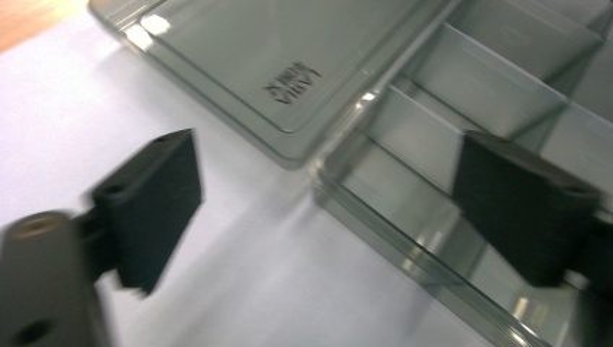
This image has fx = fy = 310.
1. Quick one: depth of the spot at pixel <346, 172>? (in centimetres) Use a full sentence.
Relative to the camera, the spot at pixel <346, 172> sits at a depth of 15.8 cm.
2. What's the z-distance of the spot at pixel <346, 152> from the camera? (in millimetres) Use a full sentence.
From the lens, the spot at pixel <346, 152> is about 162 mm away.
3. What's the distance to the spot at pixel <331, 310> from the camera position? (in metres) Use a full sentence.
Along the camera's viewing axis, the spot at pixel <331, 310> is 0.134 m out.
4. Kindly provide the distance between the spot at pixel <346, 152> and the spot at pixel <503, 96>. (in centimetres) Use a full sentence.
The spot at pixel <346, 152> and the spot at pixel <503, 96> sit about 8.0 cm from each other.
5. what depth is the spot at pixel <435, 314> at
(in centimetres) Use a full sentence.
From the viewpoint of this photo, the spot at pixel <435, 314> is 13.7 cm away.
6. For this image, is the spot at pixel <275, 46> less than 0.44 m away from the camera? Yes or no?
Yes.
